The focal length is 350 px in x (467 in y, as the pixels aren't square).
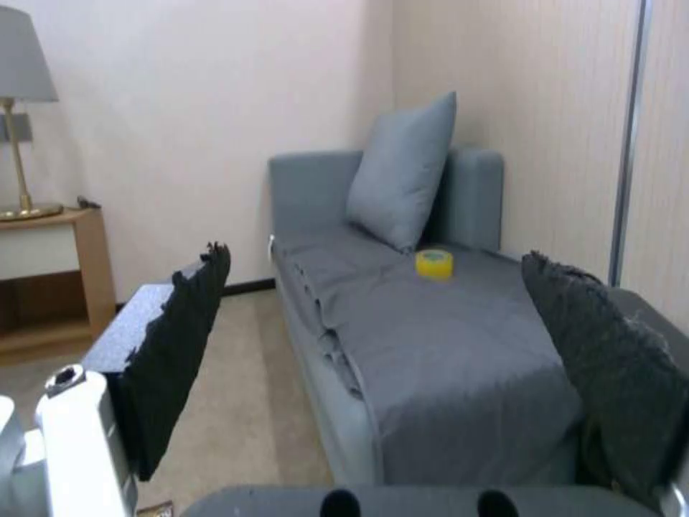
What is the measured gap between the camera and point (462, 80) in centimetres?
148.4

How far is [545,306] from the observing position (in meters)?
0.10

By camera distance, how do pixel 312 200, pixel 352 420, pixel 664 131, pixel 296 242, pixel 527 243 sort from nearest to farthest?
pixel 352 420 → pixel 664 131 → pixel 527 243 → pixel 296 242 → pixel 312 200

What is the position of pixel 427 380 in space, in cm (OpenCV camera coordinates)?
(15.0, 16.5, 63.6)

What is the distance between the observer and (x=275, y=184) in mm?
1830

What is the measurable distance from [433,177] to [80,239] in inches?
57.77

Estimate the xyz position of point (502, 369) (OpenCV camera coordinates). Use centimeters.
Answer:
(30.2, 15.8, 66.7)

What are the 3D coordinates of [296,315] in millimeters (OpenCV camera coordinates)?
(-147, 126, 1054)

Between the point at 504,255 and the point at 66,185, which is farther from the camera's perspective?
the point at 66,185

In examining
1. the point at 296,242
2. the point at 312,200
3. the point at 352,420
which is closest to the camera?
the point at 352,420

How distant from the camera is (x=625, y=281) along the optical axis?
89.5 cm

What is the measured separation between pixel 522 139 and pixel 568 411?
0.77 metres

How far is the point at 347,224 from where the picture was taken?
72.61 inches

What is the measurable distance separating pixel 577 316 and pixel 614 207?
42.25 inches

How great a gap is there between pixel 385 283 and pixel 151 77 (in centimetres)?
144.0

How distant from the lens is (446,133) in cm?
132.3

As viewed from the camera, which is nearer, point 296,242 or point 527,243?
point 527,243

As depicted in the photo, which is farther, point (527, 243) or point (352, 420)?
point (527, 243)

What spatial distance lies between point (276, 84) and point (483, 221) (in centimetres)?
121.1

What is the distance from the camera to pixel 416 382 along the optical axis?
63.1 cm

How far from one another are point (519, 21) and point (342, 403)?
1134 millimetres

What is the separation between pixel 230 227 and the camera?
192.4 cm

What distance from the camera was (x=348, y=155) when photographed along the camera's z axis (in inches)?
74.32
